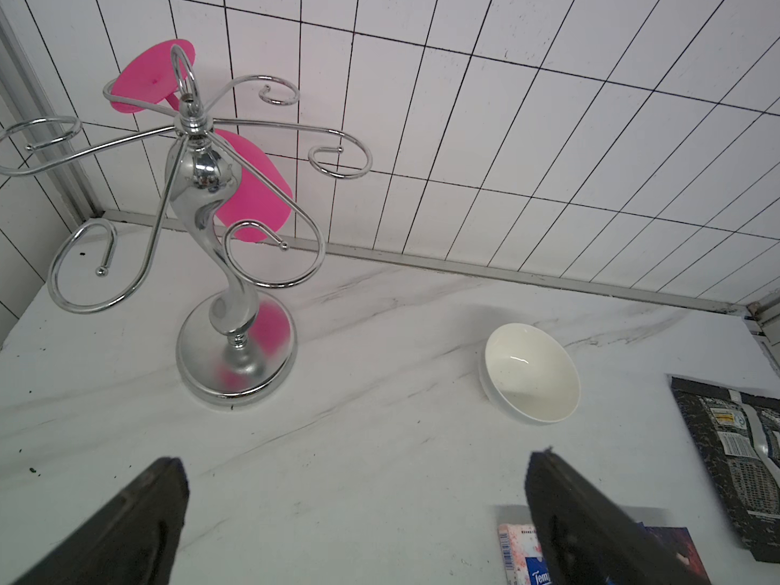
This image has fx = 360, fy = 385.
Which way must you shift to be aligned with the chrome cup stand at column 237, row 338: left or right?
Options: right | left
left
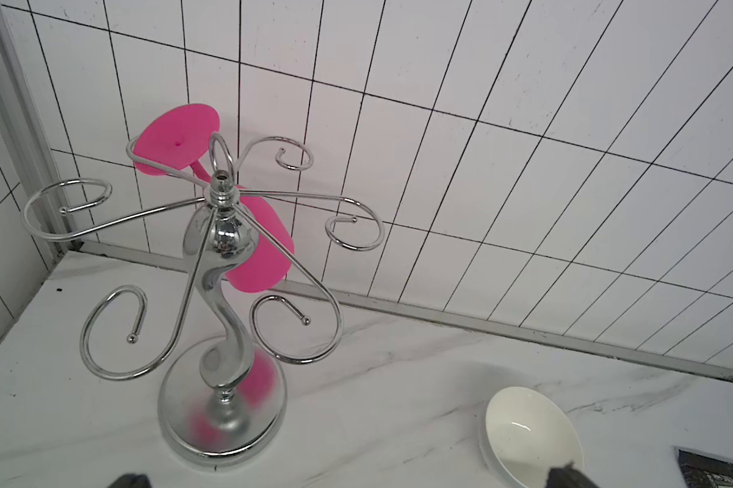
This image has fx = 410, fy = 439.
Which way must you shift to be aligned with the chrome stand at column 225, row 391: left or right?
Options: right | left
left
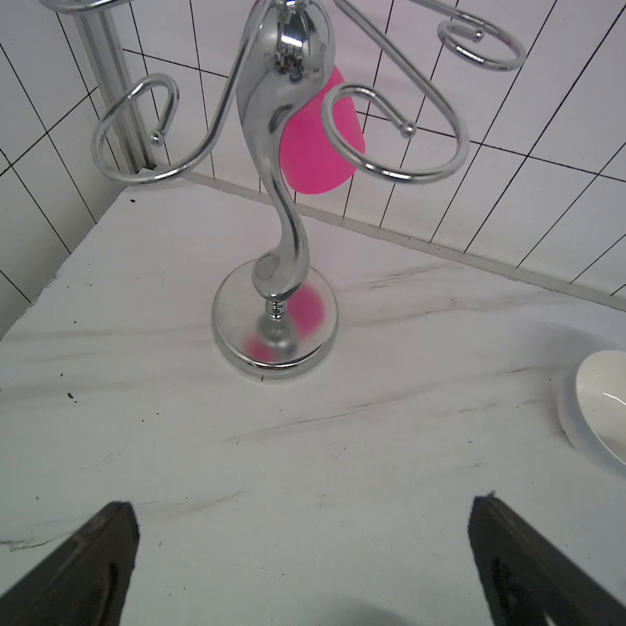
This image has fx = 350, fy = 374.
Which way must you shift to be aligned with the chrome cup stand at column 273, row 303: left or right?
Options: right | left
left
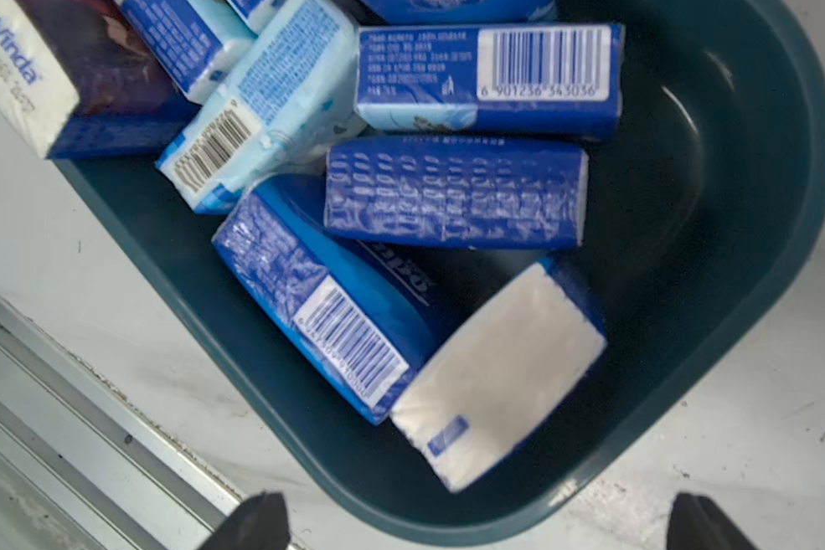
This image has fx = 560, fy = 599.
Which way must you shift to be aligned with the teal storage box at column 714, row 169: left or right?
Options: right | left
right
